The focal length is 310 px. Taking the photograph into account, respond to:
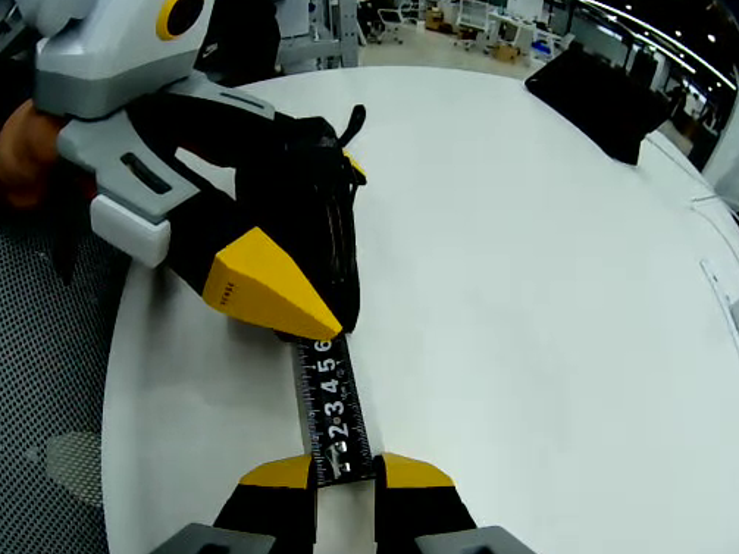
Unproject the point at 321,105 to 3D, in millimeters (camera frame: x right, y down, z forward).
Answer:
(-51, -196, 312)

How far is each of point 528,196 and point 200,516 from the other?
30.1cm

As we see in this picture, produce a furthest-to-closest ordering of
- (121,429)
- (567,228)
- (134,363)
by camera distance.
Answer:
1. (567,228)
2. (134,363)
3. (121,429)

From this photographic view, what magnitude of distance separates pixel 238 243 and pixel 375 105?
274mm

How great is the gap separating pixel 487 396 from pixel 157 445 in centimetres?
16.8

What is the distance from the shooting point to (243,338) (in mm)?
150

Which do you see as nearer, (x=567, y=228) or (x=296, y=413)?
(x=296, y=413)

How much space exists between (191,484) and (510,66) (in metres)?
3.70

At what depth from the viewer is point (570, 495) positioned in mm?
105

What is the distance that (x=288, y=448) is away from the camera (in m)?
0.12

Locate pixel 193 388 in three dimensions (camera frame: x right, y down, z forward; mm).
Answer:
(-89, 56, 132)

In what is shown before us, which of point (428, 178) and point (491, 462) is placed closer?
point (491, 462)

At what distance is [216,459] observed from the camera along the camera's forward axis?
0.372ft

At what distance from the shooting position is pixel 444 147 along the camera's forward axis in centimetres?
25.5

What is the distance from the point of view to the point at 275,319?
112 millimetres

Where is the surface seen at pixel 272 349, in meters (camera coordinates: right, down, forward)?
(-0.048, 0.036, 0.147)

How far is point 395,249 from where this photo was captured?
0.19m

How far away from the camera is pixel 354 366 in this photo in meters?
0.14

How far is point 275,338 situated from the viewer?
0.15 meters

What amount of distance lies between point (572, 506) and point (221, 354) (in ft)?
0.67

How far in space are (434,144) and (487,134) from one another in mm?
72

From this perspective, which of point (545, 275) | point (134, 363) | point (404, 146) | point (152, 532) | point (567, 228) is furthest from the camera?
point (404, 146)

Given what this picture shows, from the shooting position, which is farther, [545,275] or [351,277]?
[545,275]
